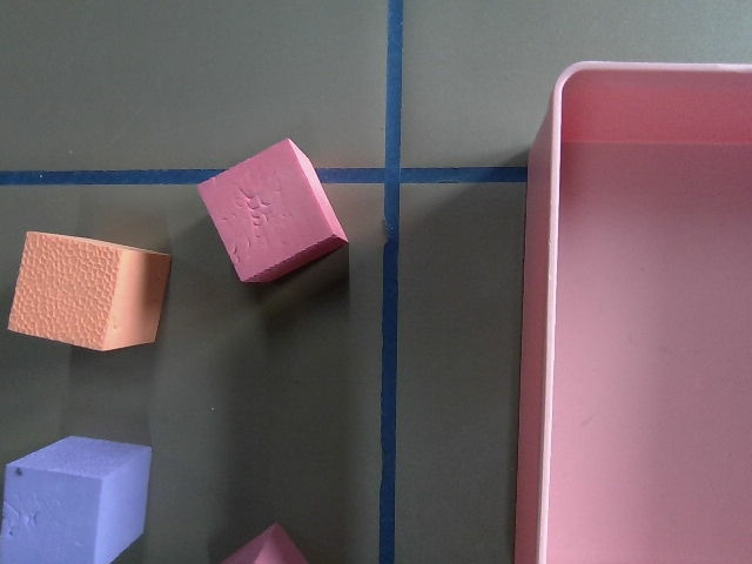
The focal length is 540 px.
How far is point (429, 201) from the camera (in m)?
0.36
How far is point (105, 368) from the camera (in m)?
0.37
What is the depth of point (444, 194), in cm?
35.5
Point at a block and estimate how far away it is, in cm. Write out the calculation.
Location: (87, 293)
Edges: (78, 346), (100, 241)
Size in pixels = √((100 - 78)² + (346 - 241)²) = 107 px
True size ≈ 6.1 cm
Depth = focal length · true size / size in pixels = 540 · 6.1 / 107 = 30.8 cm
